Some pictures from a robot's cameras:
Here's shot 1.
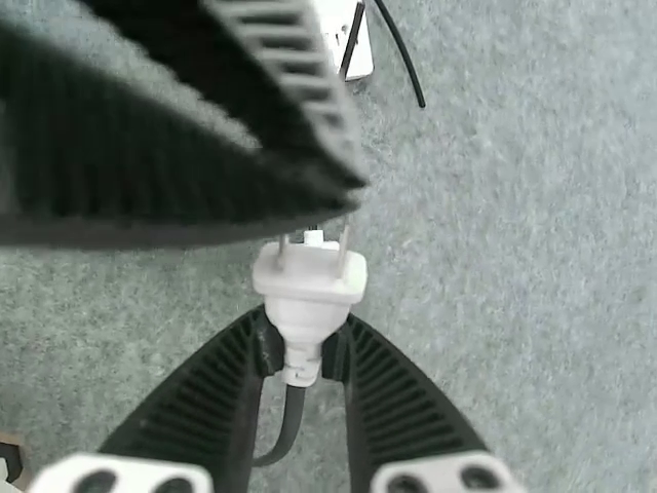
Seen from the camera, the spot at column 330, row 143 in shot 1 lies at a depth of 8.1 centimetres.
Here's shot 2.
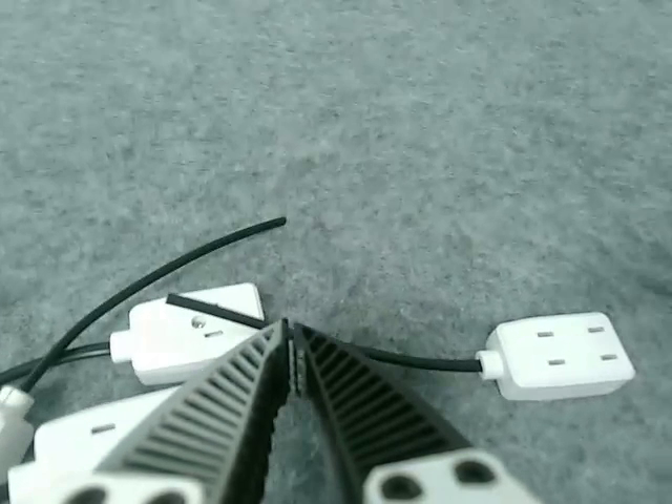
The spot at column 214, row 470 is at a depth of 7.5 centimetres.
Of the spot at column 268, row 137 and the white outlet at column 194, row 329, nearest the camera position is the white outlet at column 194, row 329.
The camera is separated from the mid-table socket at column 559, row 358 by 17.5 centimetres.
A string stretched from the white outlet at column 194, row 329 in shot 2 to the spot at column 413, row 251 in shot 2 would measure 10.0 centimetres.
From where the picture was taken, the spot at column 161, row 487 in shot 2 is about 7.1 centimetres away.
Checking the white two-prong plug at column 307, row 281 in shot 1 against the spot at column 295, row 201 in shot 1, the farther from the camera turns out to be the white two-prong plug at column 307, row 281 in shot 1.
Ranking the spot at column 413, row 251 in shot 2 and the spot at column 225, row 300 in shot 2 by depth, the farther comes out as the spot at column 413, row 251 in shot 2.
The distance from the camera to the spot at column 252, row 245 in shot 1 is 27.7 centimetres.
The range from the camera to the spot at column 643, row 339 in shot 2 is 19.5 centimetres.
